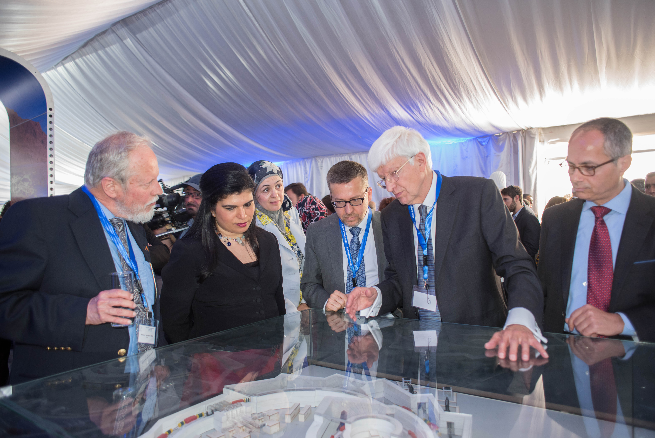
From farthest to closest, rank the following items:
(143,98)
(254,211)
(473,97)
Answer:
(143,98) → (473,97) → (254,211)

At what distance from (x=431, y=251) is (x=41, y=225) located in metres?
1.53

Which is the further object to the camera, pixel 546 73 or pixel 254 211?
pixel 546 73

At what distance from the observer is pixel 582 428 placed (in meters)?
0.74

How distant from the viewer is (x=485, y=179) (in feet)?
5.38

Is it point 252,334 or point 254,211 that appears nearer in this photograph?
point 252,334

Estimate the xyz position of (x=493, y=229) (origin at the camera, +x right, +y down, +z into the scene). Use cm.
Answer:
(68, 4, 157)

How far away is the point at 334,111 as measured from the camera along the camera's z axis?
705 cm

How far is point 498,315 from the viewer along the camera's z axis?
1.68m

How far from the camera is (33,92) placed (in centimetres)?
271

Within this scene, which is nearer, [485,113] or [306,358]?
[306,358]

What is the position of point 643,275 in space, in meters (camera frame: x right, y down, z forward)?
(1.13, 0.20, 1.38)

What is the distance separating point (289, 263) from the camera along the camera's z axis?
2.46 meters

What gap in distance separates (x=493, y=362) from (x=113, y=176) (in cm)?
150

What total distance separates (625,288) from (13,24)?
5.17m

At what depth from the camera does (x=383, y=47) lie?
5.11 metres

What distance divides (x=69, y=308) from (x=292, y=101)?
19.8 ft

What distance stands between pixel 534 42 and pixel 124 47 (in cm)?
585

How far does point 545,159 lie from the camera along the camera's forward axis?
7.41 m

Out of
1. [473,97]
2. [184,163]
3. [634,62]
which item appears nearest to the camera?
[634,62]

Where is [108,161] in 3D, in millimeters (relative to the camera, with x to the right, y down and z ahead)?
(-870, -230, 1530)

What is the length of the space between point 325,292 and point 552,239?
1.13m

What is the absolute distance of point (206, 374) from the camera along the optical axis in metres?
1.02
